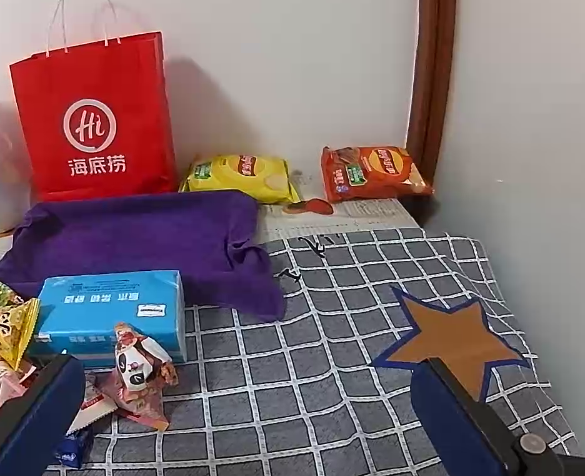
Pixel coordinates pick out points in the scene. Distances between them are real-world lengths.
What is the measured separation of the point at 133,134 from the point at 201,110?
16.3 centimetres

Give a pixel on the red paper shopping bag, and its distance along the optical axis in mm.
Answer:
(97, 117), 484 mm

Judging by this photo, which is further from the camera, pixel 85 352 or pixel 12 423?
pixel 85 352

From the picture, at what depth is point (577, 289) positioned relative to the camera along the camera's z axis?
1.297 feet

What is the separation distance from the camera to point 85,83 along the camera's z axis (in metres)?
0.45

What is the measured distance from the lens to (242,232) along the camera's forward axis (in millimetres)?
495

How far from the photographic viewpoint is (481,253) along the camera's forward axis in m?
0.56

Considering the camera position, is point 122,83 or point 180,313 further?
point 122,83

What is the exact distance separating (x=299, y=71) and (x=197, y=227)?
0.33 m

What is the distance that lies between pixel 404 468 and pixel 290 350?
0.17m

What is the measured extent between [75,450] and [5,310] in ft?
0.49

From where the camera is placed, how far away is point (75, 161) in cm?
51.4

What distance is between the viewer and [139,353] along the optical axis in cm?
28.2

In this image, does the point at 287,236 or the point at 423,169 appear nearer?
the point at 287,236

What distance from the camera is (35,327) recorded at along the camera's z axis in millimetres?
299

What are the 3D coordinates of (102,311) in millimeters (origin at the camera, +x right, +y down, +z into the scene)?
(-177, 69, 325)

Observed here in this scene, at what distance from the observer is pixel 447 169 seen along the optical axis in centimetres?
69.2

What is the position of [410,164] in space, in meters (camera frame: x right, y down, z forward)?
(0.219, -0.135, 0.677)
